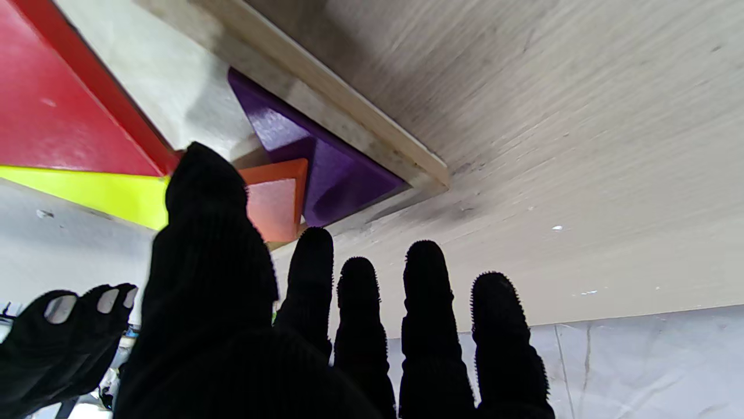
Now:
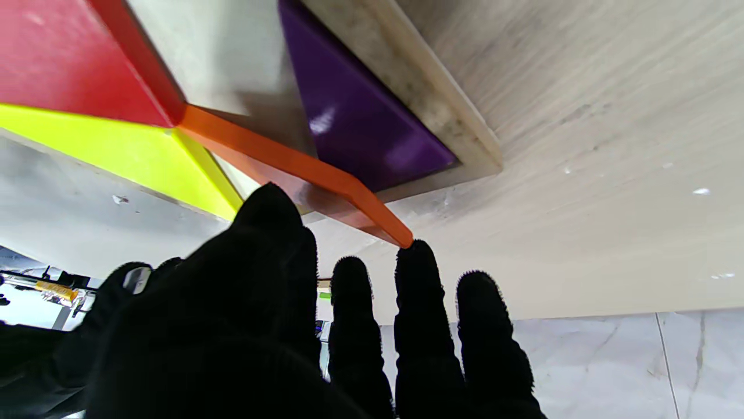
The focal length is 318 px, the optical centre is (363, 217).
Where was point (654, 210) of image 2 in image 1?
[529, 239]
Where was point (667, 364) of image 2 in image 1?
[564, 370]
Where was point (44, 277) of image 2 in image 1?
out of view
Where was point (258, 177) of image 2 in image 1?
hidden
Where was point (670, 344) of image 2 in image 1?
[565, 352]
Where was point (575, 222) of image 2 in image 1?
[475, 248]
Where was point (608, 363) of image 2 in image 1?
hidden
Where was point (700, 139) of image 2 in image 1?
[547, 189]
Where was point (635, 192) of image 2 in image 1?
[513, 225]
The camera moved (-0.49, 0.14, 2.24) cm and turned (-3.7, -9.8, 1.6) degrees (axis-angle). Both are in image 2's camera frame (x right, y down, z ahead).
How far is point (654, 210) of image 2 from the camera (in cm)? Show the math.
In image 1: (529, 239)
Lens distortion: small
Corrected for the turn = (529, 239) rotated by (3.7, 9.8, -1.6) degrees = (606, 214)
Shift in x = 606 - 654 = -48 px
Pixels from centre = 606 - 363 = 243 px
Depth = (focal length × move right - pixels from centre × move ahead) / shift = (318 × (-0.49) - 243 × 2.24) / (-48) = (-155.82 - 544.32) / (-48) = -700.14 / (-48) = 14.6 cm
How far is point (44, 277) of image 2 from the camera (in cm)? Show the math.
In image 1: out of view, so can't triangulate
Depth ≈ 145.4 cm
